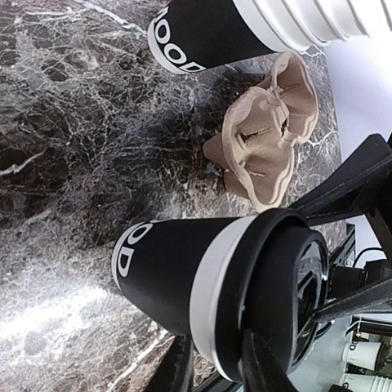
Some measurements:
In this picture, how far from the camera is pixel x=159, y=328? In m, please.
The depth is 0.213 metres.
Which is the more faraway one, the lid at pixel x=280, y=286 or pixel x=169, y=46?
Pixel x=169, y=46 is further.
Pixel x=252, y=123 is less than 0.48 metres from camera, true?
Yes.
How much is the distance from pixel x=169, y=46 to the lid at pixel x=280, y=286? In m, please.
About 0.181 metres.
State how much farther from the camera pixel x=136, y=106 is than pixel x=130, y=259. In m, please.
By about 0.039 metres.
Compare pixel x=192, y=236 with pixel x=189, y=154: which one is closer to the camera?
That's pixel x=192, y=236.
